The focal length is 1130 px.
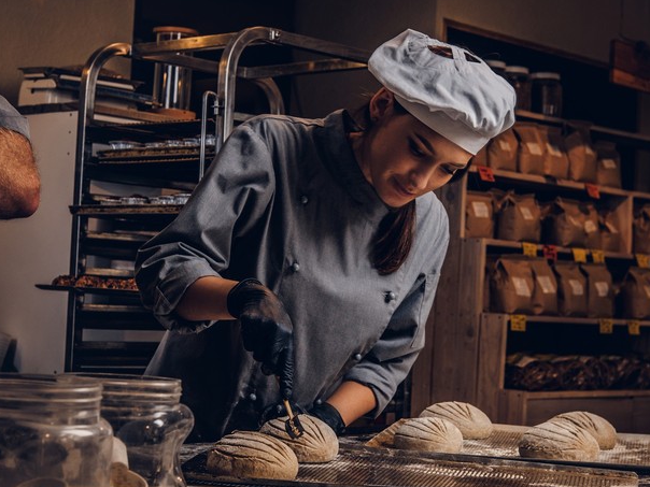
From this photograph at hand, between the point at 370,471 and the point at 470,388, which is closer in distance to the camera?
the point at 370,471

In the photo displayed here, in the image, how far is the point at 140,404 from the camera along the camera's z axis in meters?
1.07

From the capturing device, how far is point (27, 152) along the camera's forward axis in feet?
8.84

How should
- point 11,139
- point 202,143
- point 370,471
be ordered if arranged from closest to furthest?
point 370,471 < point 11,139 < point 202,143

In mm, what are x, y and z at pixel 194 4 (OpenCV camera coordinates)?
(-671, -1227, 5787)

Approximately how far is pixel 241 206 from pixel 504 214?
3760 millimetres

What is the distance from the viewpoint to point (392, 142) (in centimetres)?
203

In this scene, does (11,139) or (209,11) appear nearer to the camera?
(11,139)

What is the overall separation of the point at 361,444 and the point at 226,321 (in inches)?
14.1

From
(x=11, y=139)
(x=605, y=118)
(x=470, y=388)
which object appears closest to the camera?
(x=11, y=139)

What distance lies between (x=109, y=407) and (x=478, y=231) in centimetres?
456

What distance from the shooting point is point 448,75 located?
6.47ft

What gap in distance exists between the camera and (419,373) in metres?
5.54

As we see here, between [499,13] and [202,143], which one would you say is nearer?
[202,143]

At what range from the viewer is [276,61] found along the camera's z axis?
613 cm

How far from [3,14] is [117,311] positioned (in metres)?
1.13

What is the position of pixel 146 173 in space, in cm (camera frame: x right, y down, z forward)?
(-67, -26, 421)

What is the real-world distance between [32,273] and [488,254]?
2.54 m

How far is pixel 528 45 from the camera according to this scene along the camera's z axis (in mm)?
6226

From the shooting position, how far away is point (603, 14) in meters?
6.72

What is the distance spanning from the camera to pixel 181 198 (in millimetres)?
3832

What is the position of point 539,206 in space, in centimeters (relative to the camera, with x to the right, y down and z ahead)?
(113, -19, 590)

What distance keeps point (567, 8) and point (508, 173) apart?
1.46 metres
